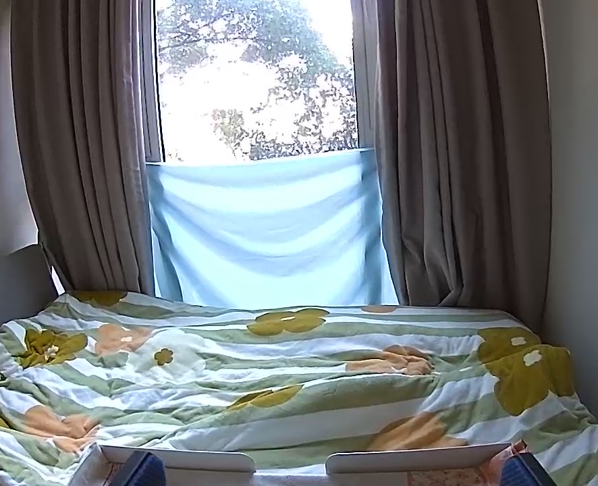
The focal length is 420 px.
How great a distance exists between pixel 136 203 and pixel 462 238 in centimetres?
131.2

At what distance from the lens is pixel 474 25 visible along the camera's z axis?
1241 millimetres

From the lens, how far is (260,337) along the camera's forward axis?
1.314m

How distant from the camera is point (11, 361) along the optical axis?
110.9cm

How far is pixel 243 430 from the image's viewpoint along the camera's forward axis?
0.834m

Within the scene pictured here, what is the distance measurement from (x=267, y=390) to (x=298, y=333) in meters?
0.293

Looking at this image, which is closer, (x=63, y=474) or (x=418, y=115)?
(x=63, y=474)

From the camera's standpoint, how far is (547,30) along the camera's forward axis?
1178mm

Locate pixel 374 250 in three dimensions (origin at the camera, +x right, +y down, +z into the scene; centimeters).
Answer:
(31.4, 2.9, 172.7)

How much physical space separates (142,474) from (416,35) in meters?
1.528

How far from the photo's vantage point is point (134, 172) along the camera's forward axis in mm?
1642

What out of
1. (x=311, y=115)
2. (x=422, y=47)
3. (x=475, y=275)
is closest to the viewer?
(x=422, y=47)

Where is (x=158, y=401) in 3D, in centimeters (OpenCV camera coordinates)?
(-39.4, 41.6, 103.4)

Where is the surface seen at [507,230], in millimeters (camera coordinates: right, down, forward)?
(754, -76, 1385)

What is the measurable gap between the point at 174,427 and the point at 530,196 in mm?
1360

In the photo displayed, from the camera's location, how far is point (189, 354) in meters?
1.241

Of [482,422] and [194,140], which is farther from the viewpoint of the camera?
[194,140]

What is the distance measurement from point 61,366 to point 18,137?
3.565 feet

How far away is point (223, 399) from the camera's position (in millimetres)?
1015

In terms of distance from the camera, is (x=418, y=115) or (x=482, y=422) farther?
(x=418, y=115)

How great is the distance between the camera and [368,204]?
5.540 ft

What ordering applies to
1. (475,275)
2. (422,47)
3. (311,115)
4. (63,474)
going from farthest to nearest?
(311,115) → (475,275) → (422,47) → (63,474)

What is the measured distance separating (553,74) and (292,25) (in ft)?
3.383
